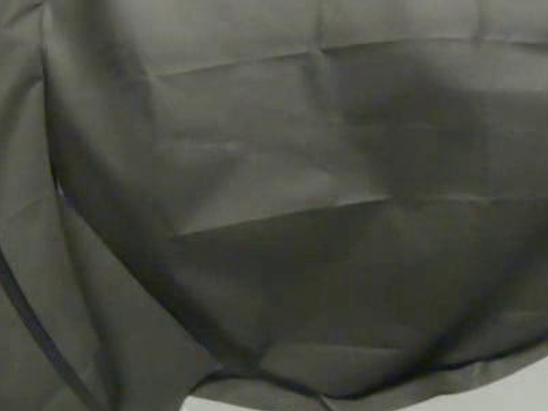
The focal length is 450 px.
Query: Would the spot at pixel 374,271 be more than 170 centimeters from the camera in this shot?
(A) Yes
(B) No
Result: (B) No
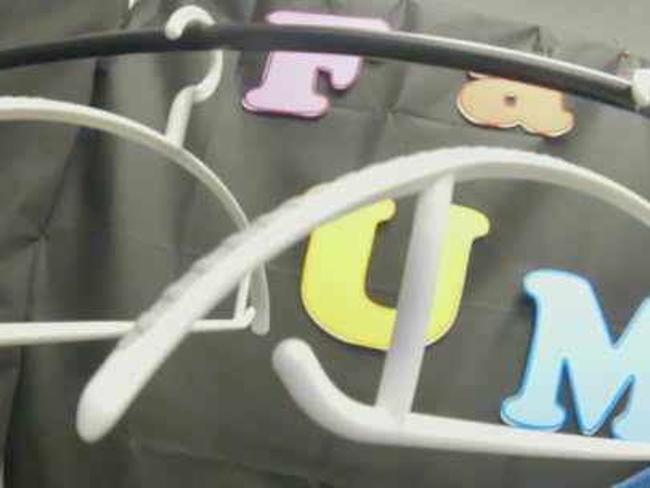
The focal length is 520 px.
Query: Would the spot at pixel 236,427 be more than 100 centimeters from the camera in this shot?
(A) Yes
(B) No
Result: (B) No
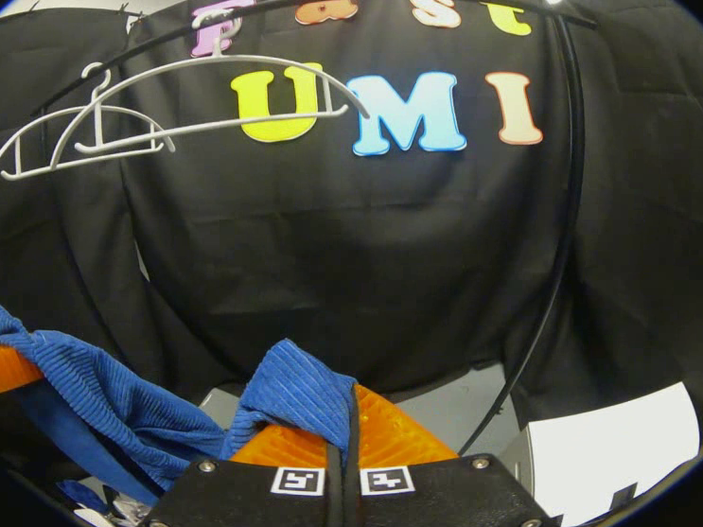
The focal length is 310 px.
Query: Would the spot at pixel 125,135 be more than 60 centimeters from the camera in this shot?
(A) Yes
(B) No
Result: (A) Yes
